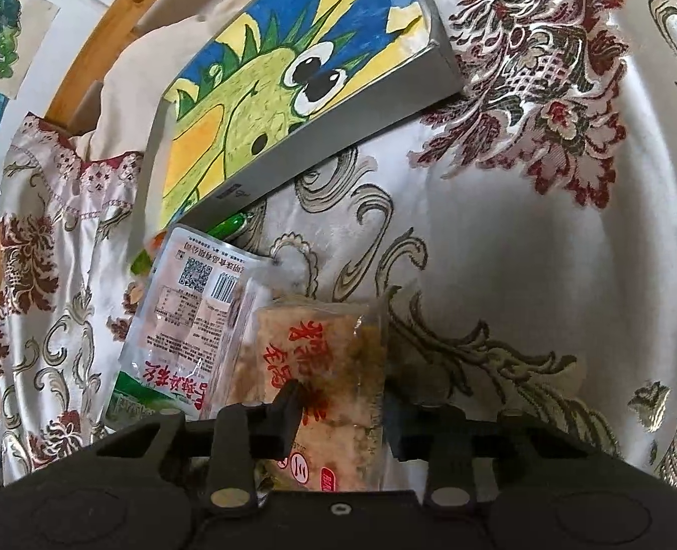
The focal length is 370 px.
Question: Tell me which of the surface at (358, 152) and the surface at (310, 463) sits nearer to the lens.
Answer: The surface at (310, 463).

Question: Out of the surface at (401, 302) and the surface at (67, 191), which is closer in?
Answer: The surface at (401, 302).

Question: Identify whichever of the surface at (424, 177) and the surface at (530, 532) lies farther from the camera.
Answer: The surface at (424, 177).

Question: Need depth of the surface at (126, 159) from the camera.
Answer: Approximately 41.5 centimeters.

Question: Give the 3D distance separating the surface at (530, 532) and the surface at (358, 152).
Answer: Approximately 22.0 centimeters.

